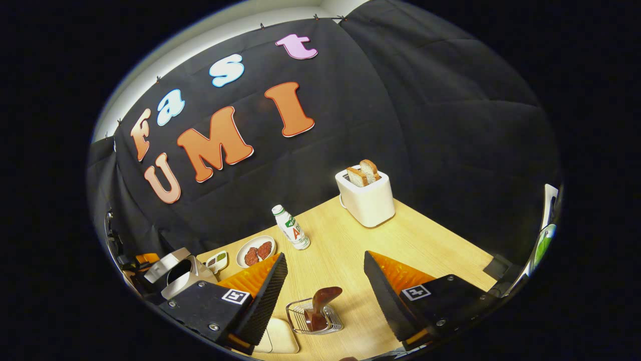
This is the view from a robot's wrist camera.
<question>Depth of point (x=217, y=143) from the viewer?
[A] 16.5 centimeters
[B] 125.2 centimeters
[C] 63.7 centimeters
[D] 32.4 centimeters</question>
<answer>C</answer>
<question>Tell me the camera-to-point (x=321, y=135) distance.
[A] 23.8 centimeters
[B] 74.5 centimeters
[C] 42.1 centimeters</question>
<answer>B</answer>
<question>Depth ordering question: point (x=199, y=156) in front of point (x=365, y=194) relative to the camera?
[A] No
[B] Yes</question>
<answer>A</answer>
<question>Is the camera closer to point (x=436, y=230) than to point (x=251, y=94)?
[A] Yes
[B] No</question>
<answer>A</answer>
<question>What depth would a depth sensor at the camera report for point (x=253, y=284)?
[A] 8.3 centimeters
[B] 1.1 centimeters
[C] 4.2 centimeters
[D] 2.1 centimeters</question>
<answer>A</answer>
